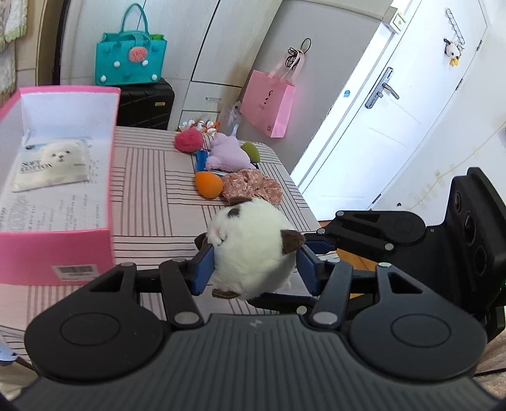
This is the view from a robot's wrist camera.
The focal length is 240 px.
Input: From the camera's viewpoint, should the floral scrunchie be moved right or left to close the sideways gap to the flat white packet at x=54, y=164?
Output: Left.
Input: If a robot sorting these two by position mixed up its rule and ordered them left-to-right instead of right-to-left, which comes first, the flat white packet at x=54, y=164 or the lilac plush?
Output: The flat white packet.
Input: Suppose a sound pulse were emitted from the camera. Which would it hit sooner, the lilac plush or the flat white packet at x=54, y=164?
Output: The flat white packet.
Input: Moving at the same steady speed straight from the camera, which could the gripper reach last, the green ball at x=251, y=152 or the flat white packet at x=54, y=164?
Output: The green ball.
Input: If you push the open pink box at x=63, y=253 toward the centre of the photo, on which side of it are you, right or left?
Output: Left.
